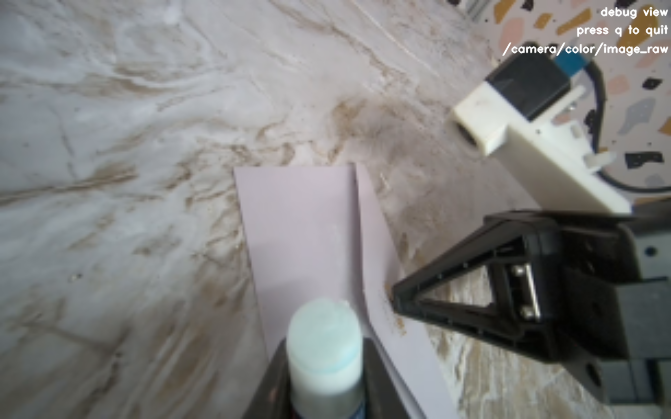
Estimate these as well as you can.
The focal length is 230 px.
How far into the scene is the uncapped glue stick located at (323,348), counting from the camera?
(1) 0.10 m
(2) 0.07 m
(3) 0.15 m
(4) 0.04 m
2
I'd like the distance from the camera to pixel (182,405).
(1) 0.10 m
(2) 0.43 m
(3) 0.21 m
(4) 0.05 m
1
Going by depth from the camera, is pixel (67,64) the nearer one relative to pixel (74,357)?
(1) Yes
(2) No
2
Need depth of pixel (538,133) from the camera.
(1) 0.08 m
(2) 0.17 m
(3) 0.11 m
3
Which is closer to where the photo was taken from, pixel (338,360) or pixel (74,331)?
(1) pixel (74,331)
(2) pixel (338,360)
2
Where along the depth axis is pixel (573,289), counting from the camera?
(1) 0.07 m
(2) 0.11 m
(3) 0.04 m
2
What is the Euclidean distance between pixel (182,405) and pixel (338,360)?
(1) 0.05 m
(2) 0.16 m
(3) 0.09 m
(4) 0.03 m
3
